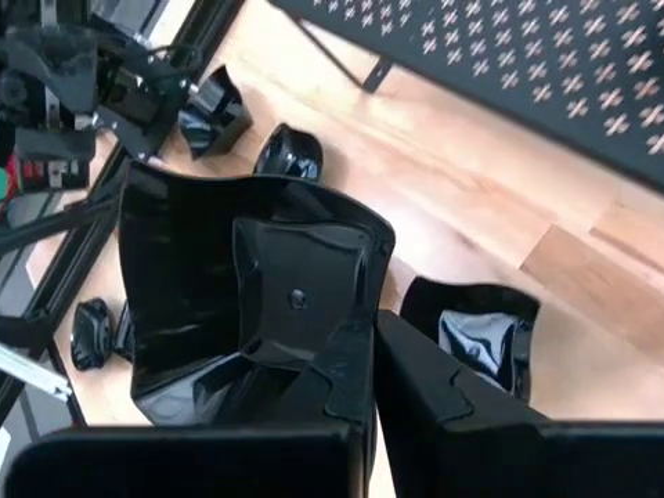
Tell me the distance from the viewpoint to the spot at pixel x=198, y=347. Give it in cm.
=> 14.1 cm
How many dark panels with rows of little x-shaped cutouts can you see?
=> Just one
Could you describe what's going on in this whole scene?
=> A black robot gripper reaches over a pale wooden surface where several glossy black dishes and small cup-like pieces are scattered. A squarish black piece sits in front of a larger wavy-edged black dish near the middle. A dark panel with x-shaped cutouts fills the upper right, and black framing and equipment crowd the left side.
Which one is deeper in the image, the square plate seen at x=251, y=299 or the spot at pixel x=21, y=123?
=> the spot at pixel x=21, y=123
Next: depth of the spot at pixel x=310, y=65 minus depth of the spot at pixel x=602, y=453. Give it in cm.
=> 43.0 cm
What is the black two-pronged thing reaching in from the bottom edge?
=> Gripper
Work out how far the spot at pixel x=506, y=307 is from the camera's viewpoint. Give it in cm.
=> 28.1 cm
